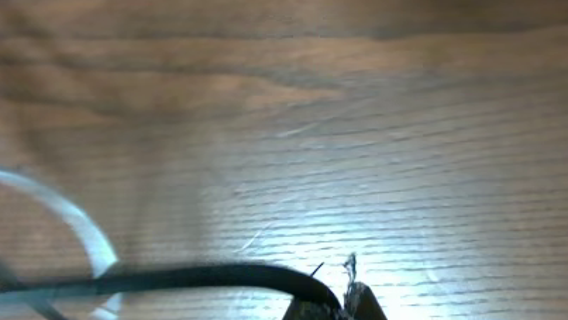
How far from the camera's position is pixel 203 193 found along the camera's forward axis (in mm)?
211

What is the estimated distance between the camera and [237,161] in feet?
0.669

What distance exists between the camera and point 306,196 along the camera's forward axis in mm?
199

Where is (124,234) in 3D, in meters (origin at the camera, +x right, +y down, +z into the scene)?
(-0.075, 0.036, 0.226)

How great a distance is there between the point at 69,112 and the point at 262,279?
11.8cm

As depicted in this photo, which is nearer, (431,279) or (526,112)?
(526,112)

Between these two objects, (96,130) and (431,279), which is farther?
(96,130)

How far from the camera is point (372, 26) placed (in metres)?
0.179

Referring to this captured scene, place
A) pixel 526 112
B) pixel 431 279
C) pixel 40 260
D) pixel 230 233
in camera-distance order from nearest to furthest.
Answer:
pixel 526 112
pixel 431 279
pixel 230 233
pixel 40 260

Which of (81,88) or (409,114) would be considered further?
(81,88)

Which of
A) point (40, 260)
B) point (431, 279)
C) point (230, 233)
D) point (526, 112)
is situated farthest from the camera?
point (40, 260)

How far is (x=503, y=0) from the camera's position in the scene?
0.164m

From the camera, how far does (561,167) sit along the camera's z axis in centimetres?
16.9

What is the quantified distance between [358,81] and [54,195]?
0.157 m

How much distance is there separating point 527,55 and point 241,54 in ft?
0.372

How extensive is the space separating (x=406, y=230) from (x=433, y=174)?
27 millimetres

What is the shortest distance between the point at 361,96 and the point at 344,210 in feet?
0.161

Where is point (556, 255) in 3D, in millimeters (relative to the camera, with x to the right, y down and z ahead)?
(111, 39, 175)

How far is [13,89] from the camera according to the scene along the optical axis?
0.227 metres

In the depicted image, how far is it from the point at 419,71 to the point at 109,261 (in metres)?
0.171

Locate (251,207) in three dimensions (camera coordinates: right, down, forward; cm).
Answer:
(-1.4, 2.1, 20.6)

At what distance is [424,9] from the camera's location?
0.565ft

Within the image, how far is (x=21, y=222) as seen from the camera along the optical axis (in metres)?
0.240
